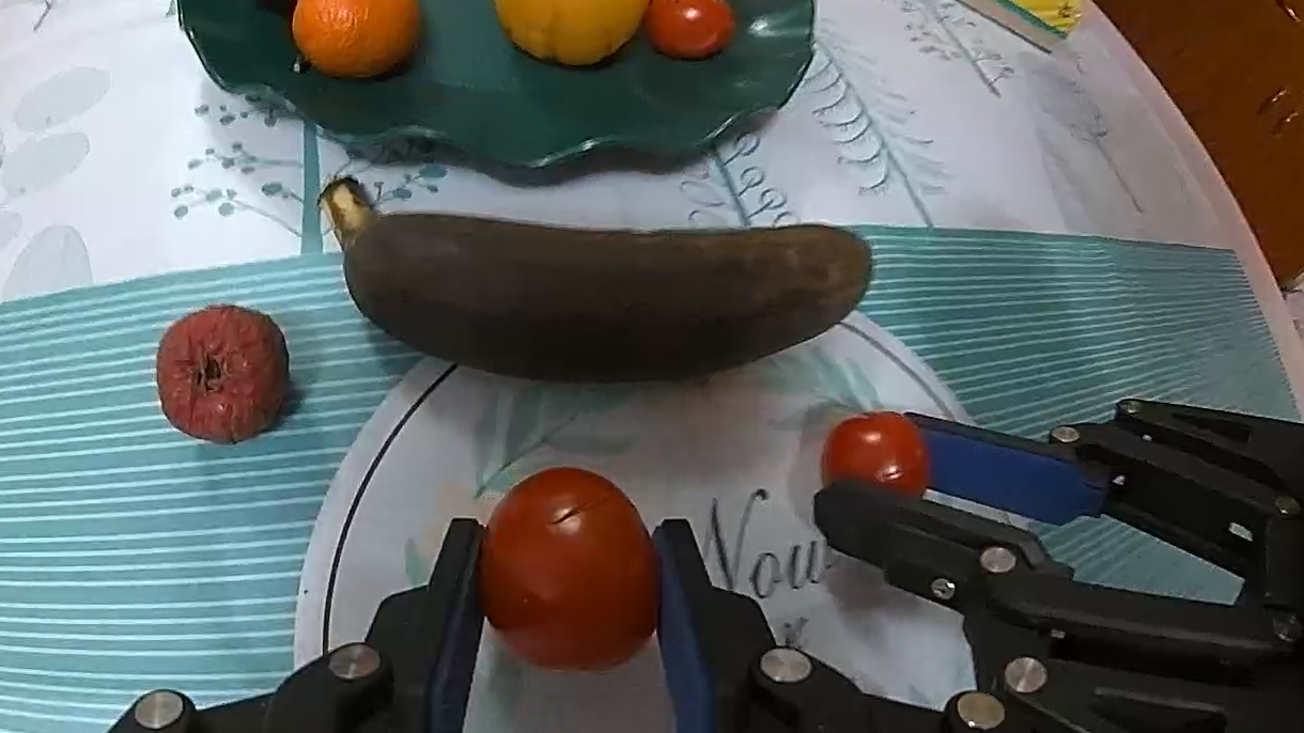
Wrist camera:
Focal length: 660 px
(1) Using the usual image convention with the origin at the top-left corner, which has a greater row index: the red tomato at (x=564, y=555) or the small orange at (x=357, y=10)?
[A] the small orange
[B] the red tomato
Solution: [B] the red tomato
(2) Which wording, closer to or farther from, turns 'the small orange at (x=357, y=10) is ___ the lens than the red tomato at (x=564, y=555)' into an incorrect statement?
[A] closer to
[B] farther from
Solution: [A] closer to
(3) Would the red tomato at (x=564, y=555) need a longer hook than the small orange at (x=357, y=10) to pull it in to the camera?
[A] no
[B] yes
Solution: [A] no
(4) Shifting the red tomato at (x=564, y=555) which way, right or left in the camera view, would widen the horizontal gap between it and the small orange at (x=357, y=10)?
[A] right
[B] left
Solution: [A] right
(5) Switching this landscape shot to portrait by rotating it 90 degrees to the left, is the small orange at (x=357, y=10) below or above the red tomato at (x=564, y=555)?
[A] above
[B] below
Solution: [B] below
